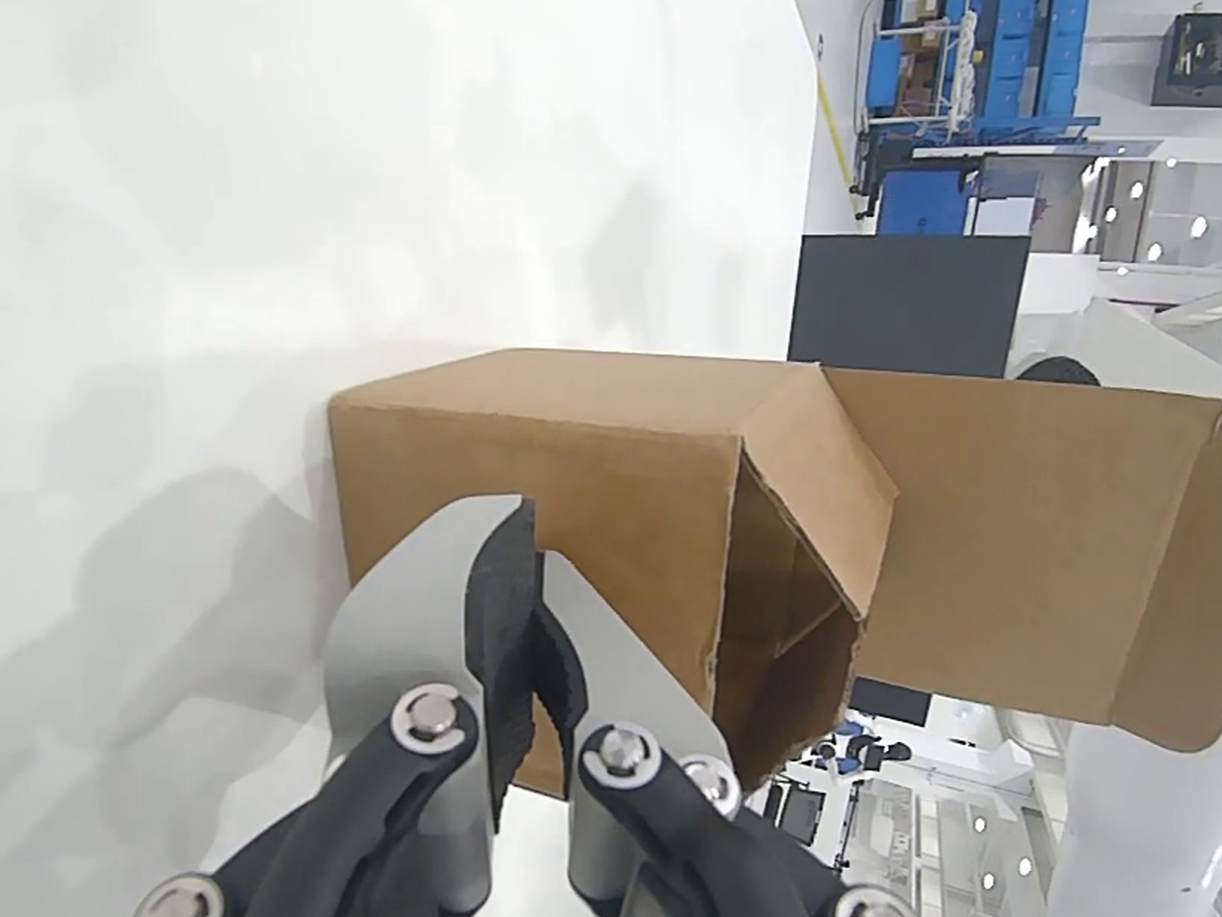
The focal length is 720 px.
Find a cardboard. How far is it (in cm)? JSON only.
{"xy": [718, 542], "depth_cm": 12.0}
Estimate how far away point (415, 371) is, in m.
0.168
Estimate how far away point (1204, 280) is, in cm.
612.3
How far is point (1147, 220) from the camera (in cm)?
622.5
